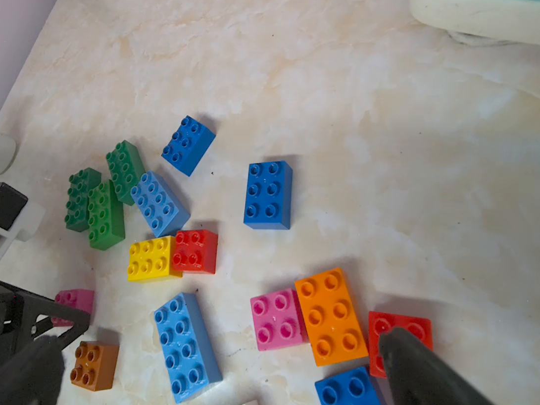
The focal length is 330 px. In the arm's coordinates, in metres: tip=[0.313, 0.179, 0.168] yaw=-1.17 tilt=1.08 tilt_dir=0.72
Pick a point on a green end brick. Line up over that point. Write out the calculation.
Green end brick: at (106, 211)
Where the gripper would land: (341, 366)
Error right in the picture ≈ -0.226 m
Error up in the picture ≈ 0.135 m
Picture right, in the arm's axes = (cos(yaw), sin(yaw)) = (cos(-1.17), sin(-1.17)) = (0.390, -0.921)
Picture up, in the arm's axes = (-sin(yaw), cos(yaw)) = (0.921, 0.390)
Move = error right · picture right + error up · picture up = -0.226 · (0.390, -0.921) + 0.135 · (0.921, 0.390) = (0.036, 0.261) m
Goal = tip + move = (0.313, 0.179) + (0.036, 0.261) = (0.349, 0.440) m
Distance to move = √(0.036² + 0.261²) = 0.263 m
Lined up already (within 0.02 m)? 0.263 ≥ 0.02, so no
